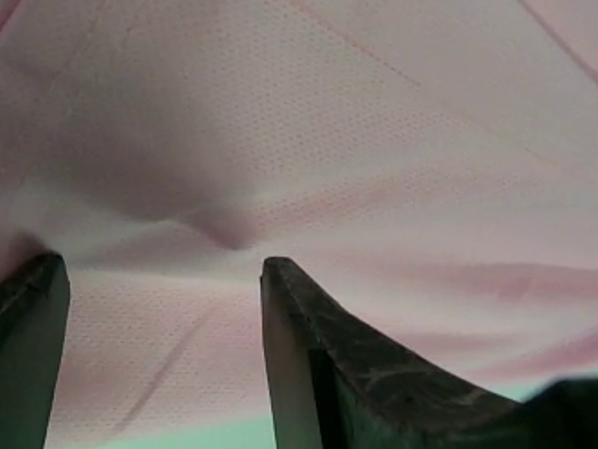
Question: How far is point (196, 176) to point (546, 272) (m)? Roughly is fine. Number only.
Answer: 0.17

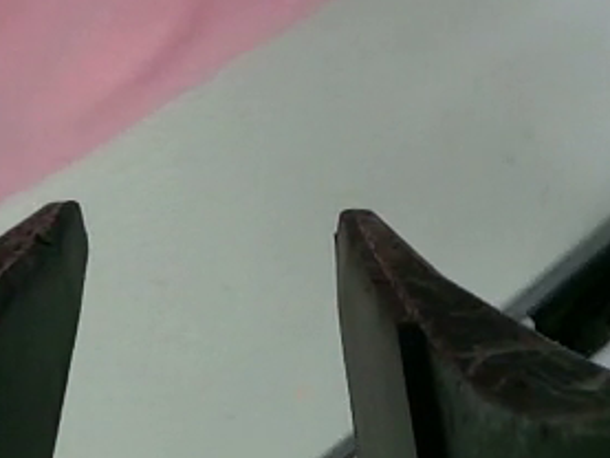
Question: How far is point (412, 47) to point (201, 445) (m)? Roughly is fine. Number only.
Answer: 0.19

